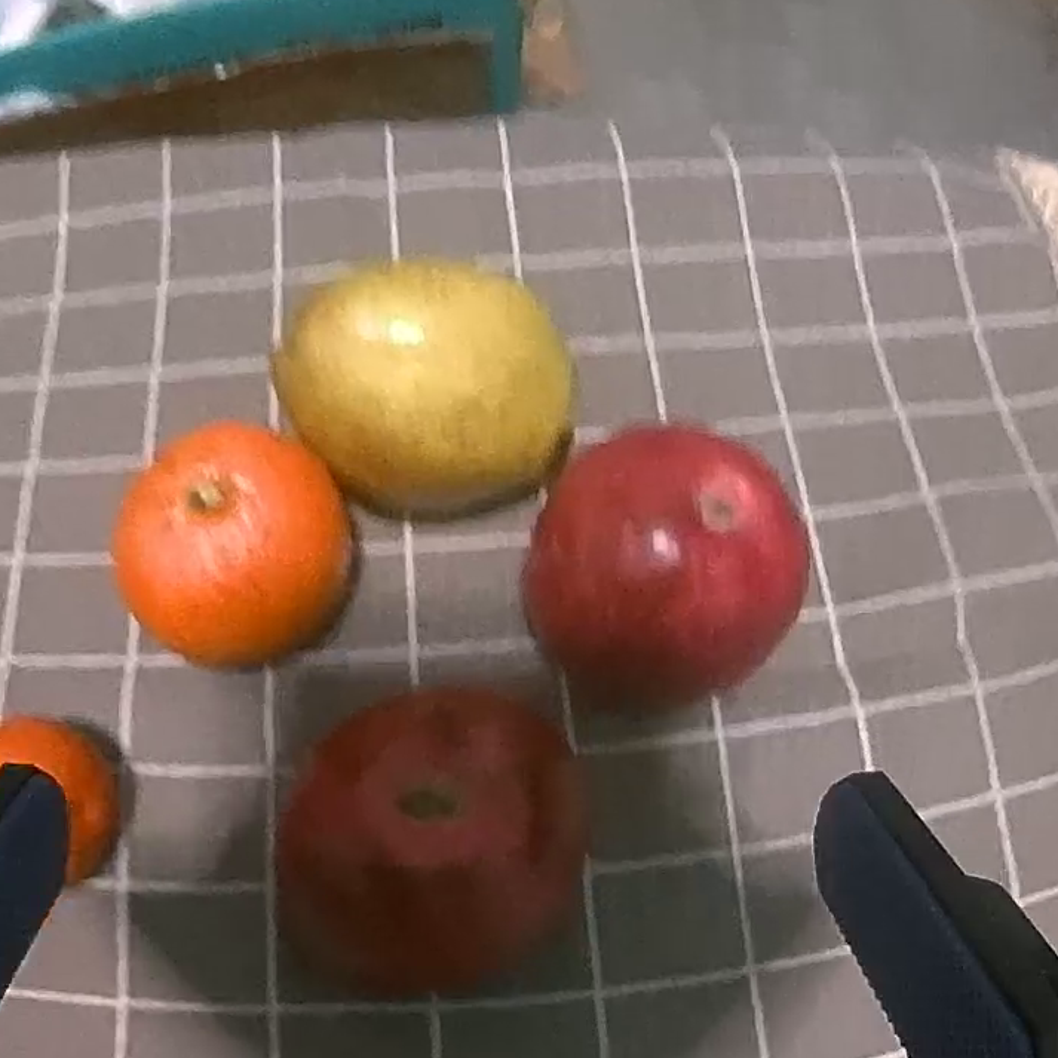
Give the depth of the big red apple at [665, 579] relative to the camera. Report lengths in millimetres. 196 millimetres.
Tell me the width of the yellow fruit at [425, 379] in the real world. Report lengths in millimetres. 72 millimetres.
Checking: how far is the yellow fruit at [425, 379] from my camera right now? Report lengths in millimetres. 218 millimetres.
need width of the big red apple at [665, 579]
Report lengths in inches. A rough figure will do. 3 inches.
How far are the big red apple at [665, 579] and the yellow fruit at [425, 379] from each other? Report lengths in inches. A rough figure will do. 3 inches.
